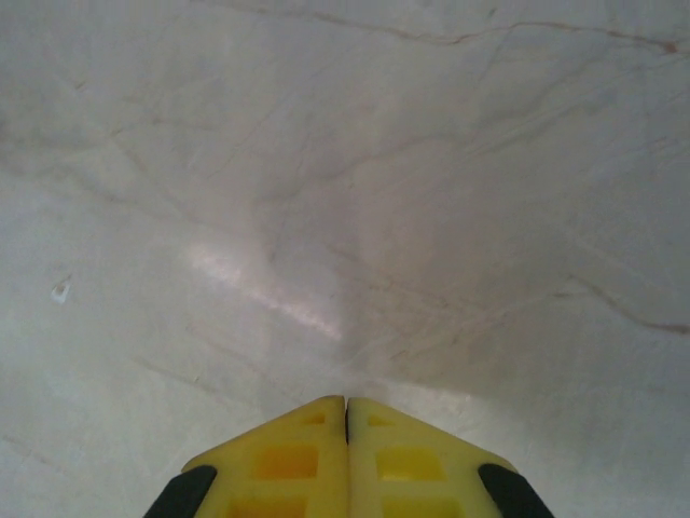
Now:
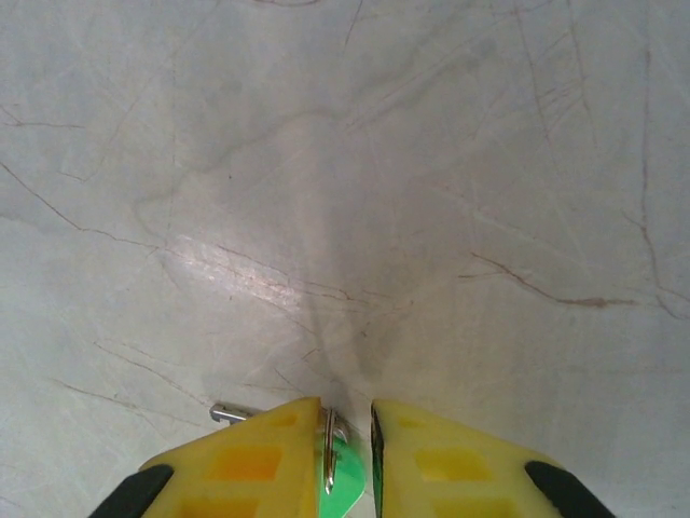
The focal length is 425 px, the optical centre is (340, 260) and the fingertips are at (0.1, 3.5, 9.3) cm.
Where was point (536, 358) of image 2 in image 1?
[616, 376]
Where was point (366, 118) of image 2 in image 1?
[487, 146]
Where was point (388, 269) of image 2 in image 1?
[488, 282]
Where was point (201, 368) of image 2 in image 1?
[288, 359]
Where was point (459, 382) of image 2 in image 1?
[540, 392]
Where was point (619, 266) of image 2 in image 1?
out of view
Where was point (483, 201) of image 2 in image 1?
[586, 229]
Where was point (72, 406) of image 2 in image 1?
[151, 386]
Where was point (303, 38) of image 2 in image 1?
[441, 72]
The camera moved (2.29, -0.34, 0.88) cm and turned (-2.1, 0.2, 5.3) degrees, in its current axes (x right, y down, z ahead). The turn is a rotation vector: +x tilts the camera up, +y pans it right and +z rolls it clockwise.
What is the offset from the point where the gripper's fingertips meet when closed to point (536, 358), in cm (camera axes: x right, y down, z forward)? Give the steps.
Same point in image 1: (616, 376)
Lens distortion: small
With the camera's turn undone = (616, 376) rotated by (2.1, -0.2, -5.3) degrees = (620, 334)
Shift in x = 620 - 536 = 84 px
Pixels from centre = 620 - 340 = 280 px
Depth = (focal length * move right - pixels from centre * move ahead) / shift = (425 * 2.29 - 280 * 0.88) / 84 = (973.25 - 246.4) / 84 = 726.85 / 84 = 8.7 cm
Right of the camera = (x - centre x) * depth / focal length = (536 - 340) * 8.7 / 425 = 4.0 cm
Down from the camera = (y - centre y) * depth / focal length = (358 - 260) * 8.7 / 425 = 2.0 cm
From the fingertips = (right, down, depth) - fingertips = (4.0, 2.0, 8.7) - (0.1, 3.5, 9.3) = (3.9, -1.5, -0.6) cm
Is that point where the fingertips would close? maybe
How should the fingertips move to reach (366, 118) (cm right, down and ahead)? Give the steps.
Same point in image 1: (487, 146)
Lens distortion: small
With the camera's turn undone = (487, 146) rotated by (2.1, -0.2, -5.3) degrees = (475, 116)
Shift in x = 475 - 366 = 109 px
Pixels from centre = 475 - 340 = 135 px
Depth = (focal length * move right - pixels from centre * move ahead) / shift = (425 * 2.29 - 135 * 0.88) / 109 = (973.25 - 118.8) / 109 = 854.45 / 109 = 7.8 cm
Right of the camera = (x - centre x) * depth / focal length = (366 - 340) * 7.8 / 425 = 0.5 cm
Down from the camera = (y - centre y) * depth / focal length = (118 - 260) * 7.8 / 425 = -2.6 cm
From the fingertips = (right, down, depth) - fingertips = (0.5, -2.6, 7.8) - (0.1, 3.5, 9.3) = (0.4, -6.1, -1.5) cm
Is that point where the fingertips would close? no
